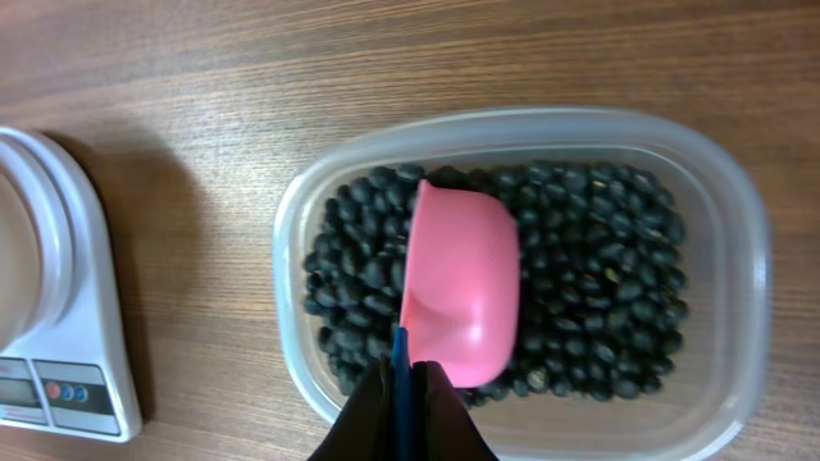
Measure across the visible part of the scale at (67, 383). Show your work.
Real span ≈ 19.8 cm
Edges: (71, 156), (71, 434)
Apparent span = 434 - 156 = 278 px
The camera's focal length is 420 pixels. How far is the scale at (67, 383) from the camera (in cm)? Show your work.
Depth = focal length · real span / apparent span = 420 · 19.8 / 278 = 29.9 cm
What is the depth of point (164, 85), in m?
0.254
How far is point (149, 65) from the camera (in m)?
0.256
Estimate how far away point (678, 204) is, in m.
0.144
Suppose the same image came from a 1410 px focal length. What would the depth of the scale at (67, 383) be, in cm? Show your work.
Depth = focal length · real span / apparent span = 1410 · 19.8 / 278 = 100.4 cm
